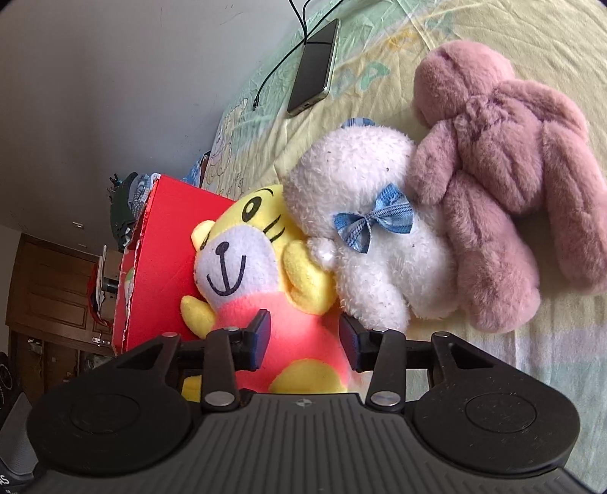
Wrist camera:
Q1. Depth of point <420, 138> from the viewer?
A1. The depth is 17.6cm.

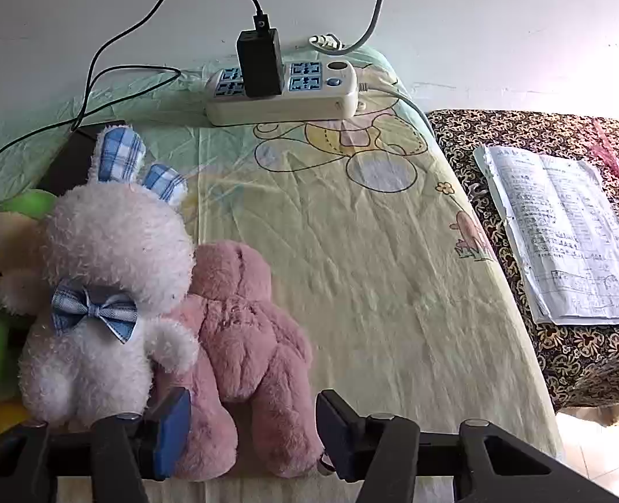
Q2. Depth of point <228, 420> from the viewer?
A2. The depth is 20.0cm.

